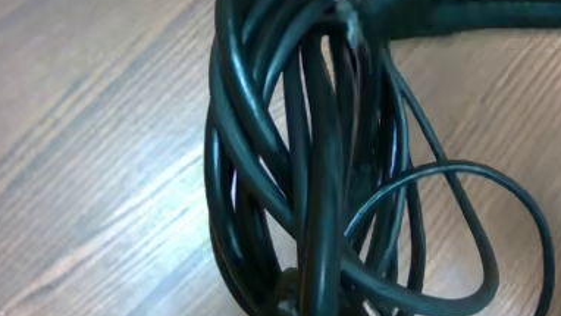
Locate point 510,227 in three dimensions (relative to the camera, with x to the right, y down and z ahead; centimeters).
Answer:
(23.3, 7.0, 46.9)

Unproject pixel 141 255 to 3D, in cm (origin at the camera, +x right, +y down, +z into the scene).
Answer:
(-11.8, 8.3, 42.9)

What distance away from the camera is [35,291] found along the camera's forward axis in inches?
16.32

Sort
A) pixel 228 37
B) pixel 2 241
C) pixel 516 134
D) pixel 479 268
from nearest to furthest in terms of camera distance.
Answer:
pixel 228 37 → pixel 2 241 → pixel 479 268 → pixel 516 134

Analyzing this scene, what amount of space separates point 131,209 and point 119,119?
84mm

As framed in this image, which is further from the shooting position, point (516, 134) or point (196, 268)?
point (516, 134)

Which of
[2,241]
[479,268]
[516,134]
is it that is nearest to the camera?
[2,241]

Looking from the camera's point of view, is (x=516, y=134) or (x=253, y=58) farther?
(x=516, y=134)

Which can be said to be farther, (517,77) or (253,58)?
(517,77)

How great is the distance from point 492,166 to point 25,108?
45.4cm

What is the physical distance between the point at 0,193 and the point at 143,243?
0.127 m

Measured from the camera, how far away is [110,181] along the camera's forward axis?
44.0cm

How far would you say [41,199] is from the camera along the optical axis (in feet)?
1.414

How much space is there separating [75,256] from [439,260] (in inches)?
12.87

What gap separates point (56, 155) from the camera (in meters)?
0.440

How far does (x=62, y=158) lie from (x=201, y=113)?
127 mm

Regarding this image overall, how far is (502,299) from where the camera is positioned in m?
0.452

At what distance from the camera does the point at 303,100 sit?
100 mm

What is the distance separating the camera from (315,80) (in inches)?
3.82

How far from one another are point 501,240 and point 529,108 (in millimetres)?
152

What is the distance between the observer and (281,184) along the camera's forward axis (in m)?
0.099

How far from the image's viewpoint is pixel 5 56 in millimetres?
455

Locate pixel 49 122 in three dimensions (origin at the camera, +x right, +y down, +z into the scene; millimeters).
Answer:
(-207, -33, 446)
